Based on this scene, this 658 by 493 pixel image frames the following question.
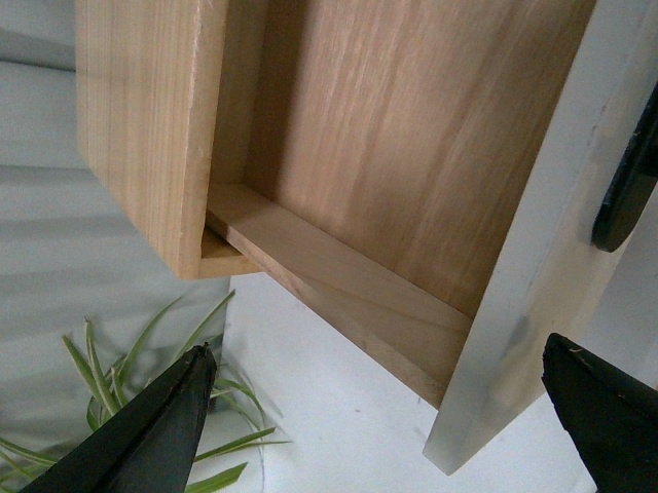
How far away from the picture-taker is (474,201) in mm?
163

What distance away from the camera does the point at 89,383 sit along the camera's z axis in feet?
1.65

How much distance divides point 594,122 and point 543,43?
3.05 inches

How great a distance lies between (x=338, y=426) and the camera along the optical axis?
0.44m

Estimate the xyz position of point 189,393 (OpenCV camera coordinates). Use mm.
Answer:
(-29, 30, 85)

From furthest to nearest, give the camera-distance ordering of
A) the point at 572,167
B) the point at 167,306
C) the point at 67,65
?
the point at 167,306, the point at 67,65, the point at 572,167

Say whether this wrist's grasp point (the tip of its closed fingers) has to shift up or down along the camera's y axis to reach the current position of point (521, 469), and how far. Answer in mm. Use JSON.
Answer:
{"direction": "down", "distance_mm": 129}

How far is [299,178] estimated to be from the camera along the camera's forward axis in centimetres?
24.3

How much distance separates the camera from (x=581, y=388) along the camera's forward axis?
0.09 m

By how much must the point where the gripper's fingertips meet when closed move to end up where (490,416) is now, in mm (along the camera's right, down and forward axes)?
(34, 22, 6)

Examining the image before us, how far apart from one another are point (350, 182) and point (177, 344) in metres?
0.46

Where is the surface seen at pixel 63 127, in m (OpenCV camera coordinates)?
(-0.249, -0.116, 0.381)

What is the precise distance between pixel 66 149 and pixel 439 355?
16.09 inches

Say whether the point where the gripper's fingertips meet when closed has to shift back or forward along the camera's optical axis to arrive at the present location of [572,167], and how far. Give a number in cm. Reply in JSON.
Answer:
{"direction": "back", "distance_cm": 2.2}

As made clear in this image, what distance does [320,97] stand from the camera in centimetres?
22.4

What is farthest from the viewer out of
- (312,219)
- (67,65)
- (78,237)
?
(78,237)

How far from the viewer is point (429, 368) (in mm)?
128

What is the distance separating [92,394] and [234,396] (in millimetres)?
185

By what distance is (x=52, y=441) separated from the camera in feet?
1.69

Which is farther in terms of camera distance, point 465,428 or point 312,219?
point 312,219

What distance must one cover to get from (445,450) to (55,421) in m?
0.57

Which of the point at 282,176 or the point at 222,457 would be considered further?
the point at 222,457

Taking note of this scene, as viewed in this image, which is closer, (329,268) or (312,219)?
(329,268)

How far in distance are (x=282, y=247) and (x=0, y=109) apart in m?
0.32

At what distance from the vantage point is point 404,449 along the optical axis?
1.202ft

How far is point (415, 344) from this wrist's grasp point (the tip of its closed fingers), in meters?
0.04

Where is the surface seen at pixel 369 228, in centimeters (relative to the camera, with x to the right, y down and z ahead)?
(2.0, -1.2, 20.7)
